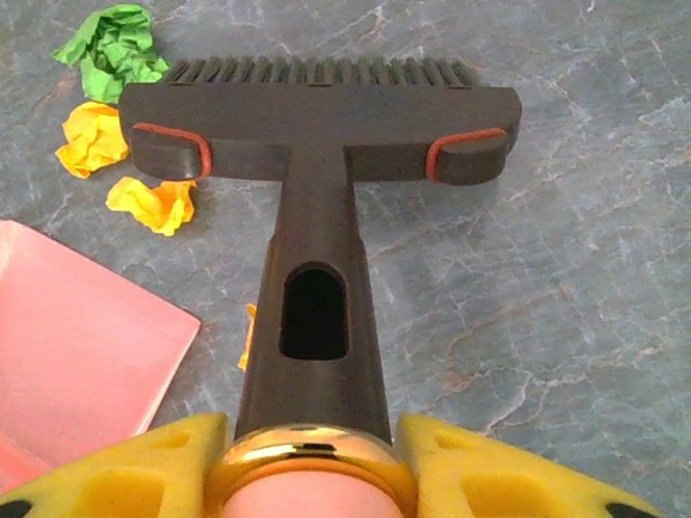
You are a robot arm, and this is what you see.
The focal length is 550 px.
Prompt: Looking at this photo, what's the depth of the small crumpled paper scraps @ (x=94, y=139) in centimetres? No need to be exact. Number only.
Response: 30

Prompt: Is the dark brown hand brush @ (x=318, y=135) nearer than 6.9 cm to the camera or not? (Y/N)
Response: N

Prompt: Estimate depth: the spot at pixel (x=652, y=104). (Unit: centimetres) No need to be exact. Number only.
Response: 26

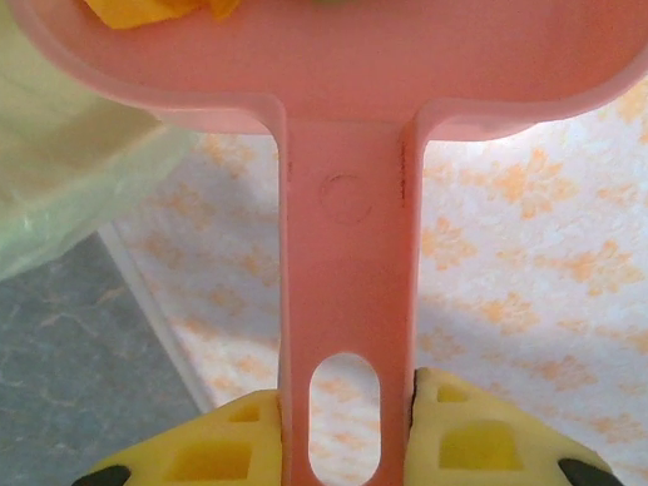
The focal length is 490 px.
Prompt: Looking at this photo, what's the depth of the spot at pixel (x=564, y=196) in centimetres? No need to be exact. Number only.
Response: 34

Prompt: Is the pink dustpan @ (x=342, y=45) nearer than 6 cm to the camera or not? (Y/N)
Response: N

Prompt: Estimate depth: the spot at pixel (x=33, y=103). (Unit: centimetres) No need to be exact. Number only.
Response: 11

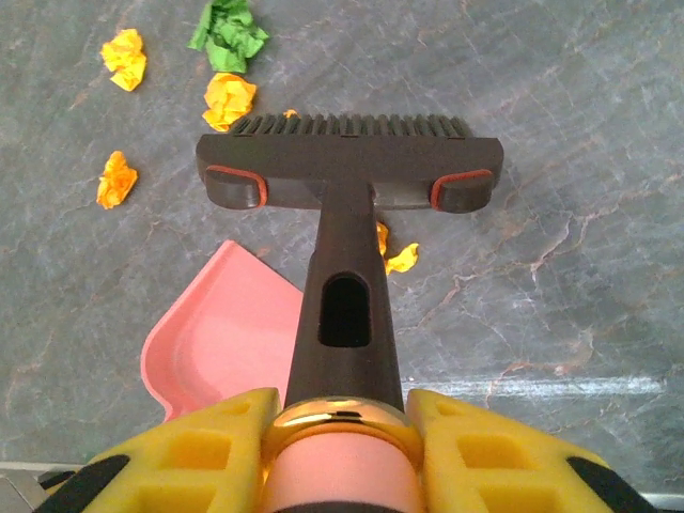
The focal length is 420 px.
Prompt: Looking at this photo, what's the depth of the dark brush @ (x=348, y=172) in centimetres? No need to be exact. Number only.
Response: 18

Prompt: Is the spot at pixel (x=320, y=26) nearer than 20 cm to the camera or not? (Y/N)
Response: N

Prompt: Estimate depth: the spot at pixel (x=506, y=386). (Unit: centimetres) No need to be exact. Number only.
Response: 27

